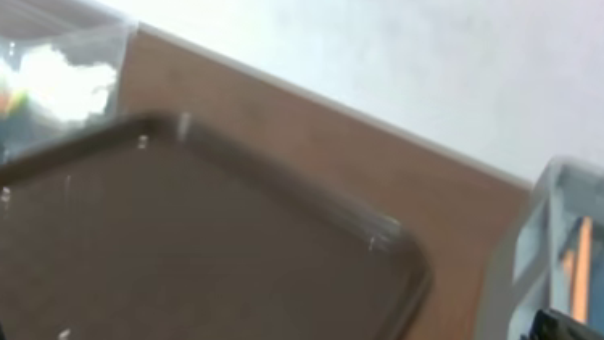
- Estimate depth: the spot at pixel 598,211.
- Its depth is about 41.6 cm.
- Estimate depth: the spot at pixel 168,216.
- Its depth is about 39.0 cm.
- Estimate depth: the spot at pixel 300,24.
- Its depth is about 64.0 cm.
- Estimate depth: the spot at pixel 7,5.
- Its depth is about 50.3 cm.
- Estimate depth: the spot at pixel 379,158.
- Its depth is about 56.2 cm.
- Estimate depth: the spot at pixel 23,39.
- Its depth is about 50.8 cm.
